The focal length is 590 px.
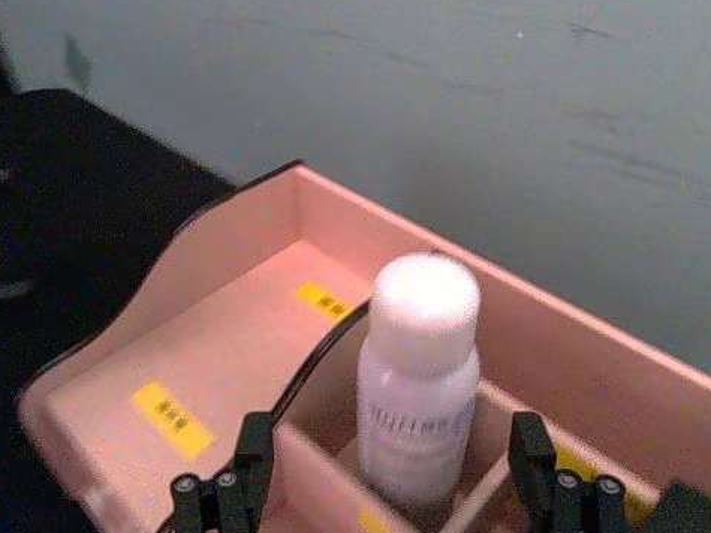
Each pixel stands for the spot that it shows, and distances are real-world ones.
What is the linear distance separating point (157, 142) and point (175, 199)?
120 millimetres

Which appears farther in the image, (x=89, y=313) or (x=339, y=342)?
(x=89, y=313)

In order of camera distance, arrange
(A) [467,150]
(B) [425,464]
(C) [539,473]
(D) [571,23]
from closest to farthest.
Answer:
1. (C) [539,473]
2. (B) [425,464]
3. (D) [571,23]
4. (A) [467,150]

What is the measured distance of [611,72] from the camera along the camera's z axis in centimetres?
28.7

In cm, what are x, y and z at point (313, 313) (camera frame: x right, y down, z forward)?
(-2.3, 2.6, 33.2)

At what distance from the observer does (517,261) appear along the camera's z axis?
1.290 ft

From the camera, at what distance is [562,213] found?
35.0cm

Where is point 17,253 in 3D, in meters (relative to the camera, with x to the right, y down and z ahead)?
(-0.289, -0.011, 0.505)

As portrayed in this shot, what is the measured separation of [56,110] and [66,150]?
0.355 ft

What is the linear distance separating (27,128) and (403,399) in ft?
2.146

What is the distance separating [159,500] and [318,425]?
0.074 meters

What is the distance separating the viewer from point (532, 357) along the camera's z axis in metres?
0.284

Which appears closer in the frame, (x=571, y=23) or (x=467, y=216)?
(x=571, y=23)

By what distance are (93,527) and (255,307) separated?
14.6 cm

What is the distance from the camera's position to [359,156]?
447mm

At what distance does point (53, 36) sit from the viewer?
0.716 metres

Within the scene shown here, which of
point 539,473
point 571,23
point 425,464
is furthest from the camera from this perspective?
point 571,23

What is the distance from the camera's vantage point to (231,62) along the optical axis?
497 mm

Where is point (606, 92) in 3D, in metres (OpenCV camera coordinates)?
(0.128, -0.089, 0.293)

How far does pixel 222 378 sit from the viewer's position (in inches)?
11.69

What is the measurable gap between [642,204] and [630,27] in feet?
0.303

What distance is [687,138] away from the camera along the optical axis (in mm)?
278

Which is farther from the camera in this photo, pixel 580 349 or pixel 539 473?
pixel 580 349
